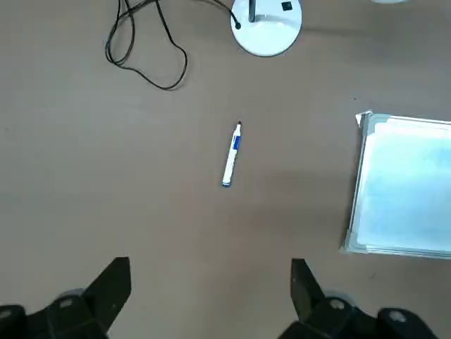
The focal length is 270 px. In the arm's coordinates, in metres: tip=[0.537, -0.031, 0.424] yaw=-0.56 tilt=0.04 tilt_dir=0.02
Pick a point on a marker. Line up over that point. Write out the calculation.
Marker: at (232, 155)
Going straight down, the gripper lands at: (219, 176)
Offset right in the picture ≈ 0.026 m
Offset up in the picture ≈ 0.043 m
Picture right, in the arm's axes = (cos(yaw), sin(yaw)) = (cos(-0.56), sin(-0.56)) = (0.847, -0.531)
Picture up, in the arm's axes = (-sin(yaw), cos(yaw)) = (0.531, 0.847)
Move = offset right · picture right + offset up · picture up = 0.026 · (0.847, -0.531) + 0.043 · (0.531, 0.847) = (0.045, 0.023) m
Goal = tip + move = (0.537, -0.031) + (0.045, 0.023) = (0.582, -0.008) m
Distance to move = √(0.045² + 0.023²) = 0.051 m
Lined up before moving (within 0.02 m)? 0.051 ≥ 0.02, so no
